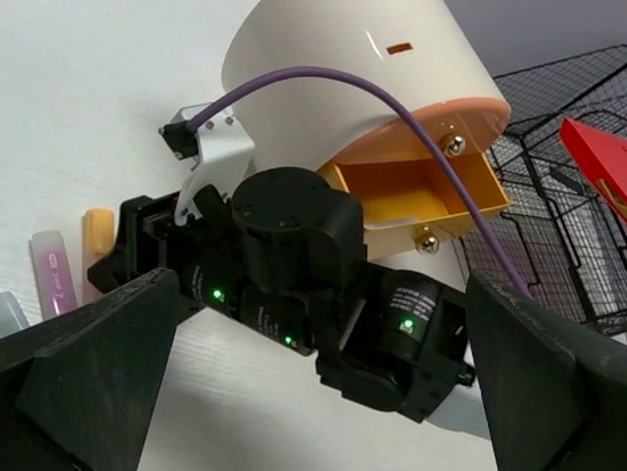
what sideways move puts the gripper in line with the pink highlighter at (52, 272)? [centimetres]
Left: 22.4 cm

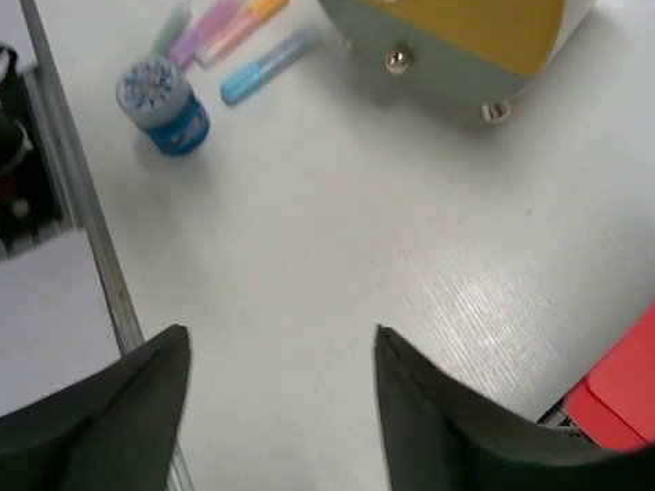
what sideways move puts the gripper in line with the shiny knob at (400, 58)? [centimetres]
Right: 8.3 cm

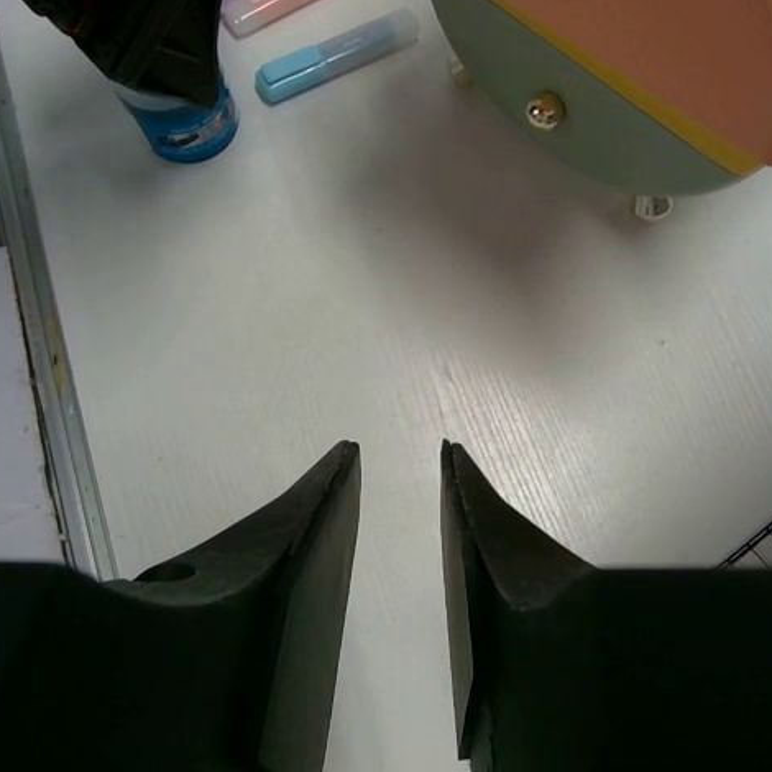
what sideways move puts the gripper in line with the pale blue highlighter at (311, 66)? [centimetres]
Left: 7.2 cm

